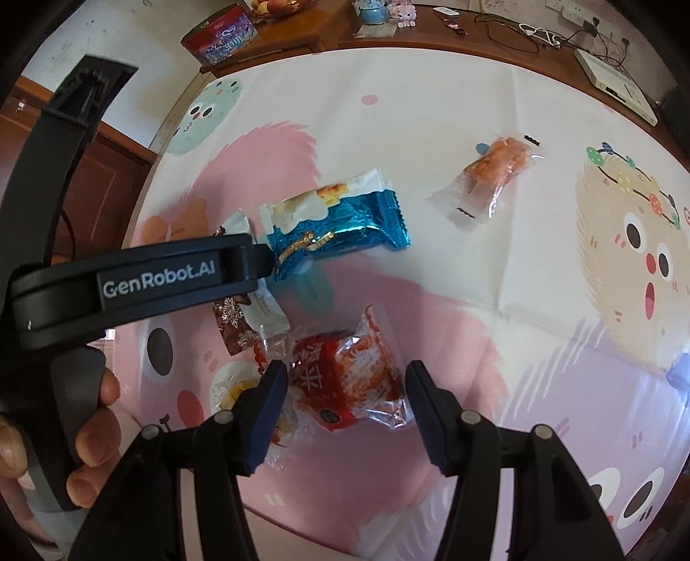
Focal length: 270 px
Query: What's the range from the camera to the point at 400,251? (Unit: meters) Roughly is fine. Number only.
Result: 0.14
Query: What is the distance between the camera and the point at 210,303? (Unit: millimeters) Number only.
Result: 168
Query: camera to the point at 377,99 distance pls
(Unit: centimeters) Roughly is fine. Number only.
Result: 15
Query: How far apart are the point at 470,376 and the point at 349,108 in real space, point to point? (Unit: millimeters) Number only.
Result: 191
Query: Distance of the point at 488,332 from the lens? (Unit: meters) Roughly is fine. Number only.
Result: 0.12
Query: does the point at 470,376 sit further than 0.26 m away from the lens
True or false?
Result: False.
